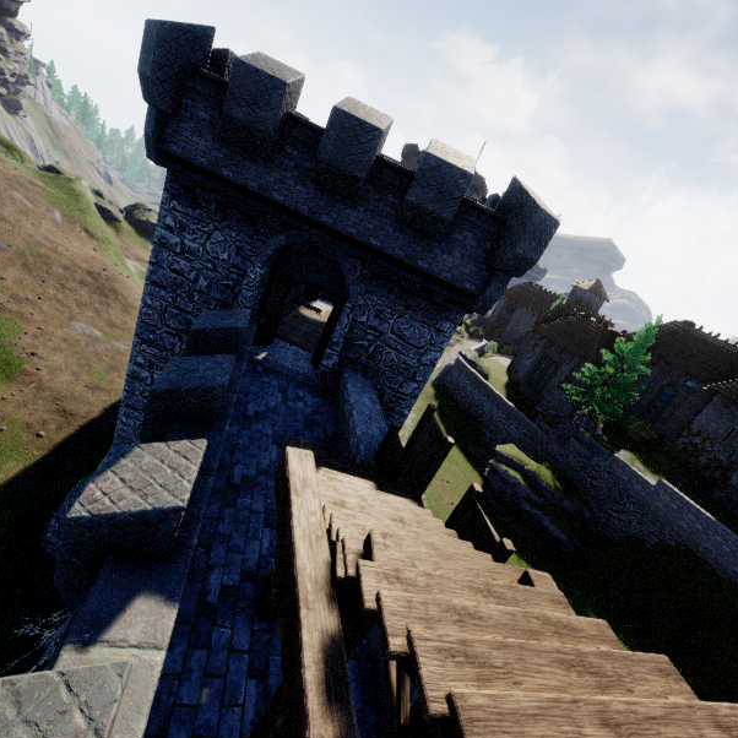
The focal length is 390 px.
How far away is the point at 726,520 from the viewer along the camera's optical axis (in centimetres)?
2420

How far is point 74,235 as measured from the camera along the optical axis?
34692 mm

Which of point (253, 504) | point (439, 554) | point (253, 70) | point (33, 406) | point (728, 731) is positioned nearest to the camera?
point (728, 731)

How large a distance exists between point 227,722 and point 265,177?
37.4ft

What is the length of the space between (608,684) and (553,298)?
66771 millimetres

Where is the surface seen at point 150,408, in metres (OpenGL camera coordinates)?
(-4.09, -0.74, -7.31)

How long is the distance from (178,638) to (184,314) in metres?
10.1

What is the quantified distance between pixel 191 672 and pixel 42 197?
146 ft

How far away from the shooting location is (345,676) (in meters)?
2.25

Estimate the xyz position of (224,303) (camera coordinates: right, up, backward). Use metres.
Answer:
(-4.67, 2.13, -12.73)

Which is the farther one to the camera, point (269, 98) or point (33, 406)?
point (33, 406)

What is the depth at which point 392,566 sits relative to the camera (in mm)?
2662

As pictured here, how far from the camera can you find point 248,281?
1219cm

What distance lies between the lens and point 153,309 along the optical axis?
1303cm

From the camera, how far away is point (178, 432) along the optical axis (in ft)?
23.5

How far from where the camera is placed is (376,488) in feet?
20.2

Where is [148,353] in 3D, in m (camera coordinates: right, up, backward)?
(-7.66, 0.53, -13.64)

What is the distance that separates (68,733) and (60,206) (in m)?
45.4

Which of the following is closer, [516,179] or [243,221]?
[516,179]

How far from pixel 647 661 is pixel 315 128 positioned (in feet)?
38.4

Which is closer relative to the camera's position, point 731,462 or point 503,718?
point 503,718

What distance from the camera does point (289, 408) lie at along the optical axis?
11.3m

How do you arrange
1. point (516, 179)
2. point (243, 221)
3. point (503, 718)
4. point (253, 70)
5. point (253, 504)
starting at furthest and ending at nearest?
1. point (243, 221)
2. point (516, 179)
3. point (253, 70)
4. point (253, 504)
5. point (503, 718)
